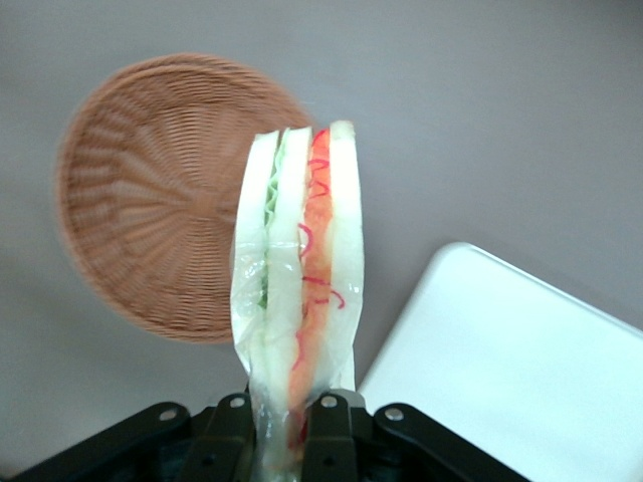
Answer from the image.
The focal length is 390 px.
Determine whether the spot at (1, 215) or the wrapped sandwich at (298, 271) is closer to the camera. Reply in plain English.

The wrapped sandwich at (298, 271), it seems.

In the actual world, the spot at (1, 215) is how far from the wrapped sandwich at (298, 271) in centimetres? Reply in plain English.

Around 48.6 cm.

What's the z-distance of the spot at (457, 345) from the camera in centimetres? Reply in plain English.

It's 46.8 cm away.

How far back from the lens is the spot at (68, 400) in centimetres? Reply in plain English.

49.9 cm or so.

I'd like the distance from the camera to the spot at (502, 149). Report lengths in centimetres. Reply in plain English.

The depth is 42.4 cm.

Is the spot at (561, 224) nearer to the point the photo was taken from than the spot at (92, 431)?

yes

From the camera, how far is the spot at (154, 363) in centimetres? Reply in plain English.

About 48.6 cm from the camera.

